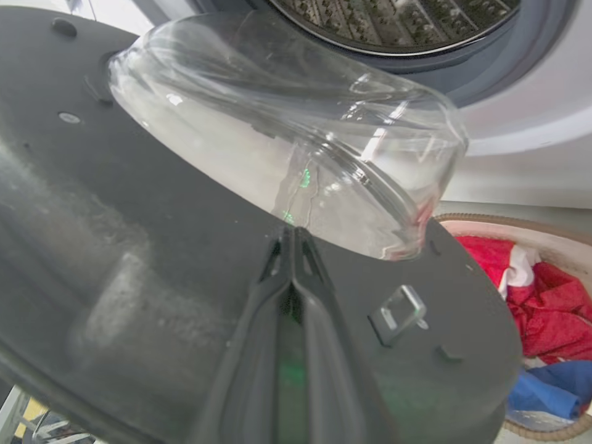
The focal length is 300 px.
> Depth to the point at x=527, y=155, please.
About 13.8 inches
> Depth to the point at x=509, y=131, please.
About 13.6 inches
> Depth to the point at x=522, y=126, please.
About 12.8 inches
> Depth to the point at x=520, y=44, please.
About 9.2 inches
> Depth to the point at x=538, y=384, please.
About 12.8 inches
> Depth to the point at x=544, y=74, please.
About 9.9 inches
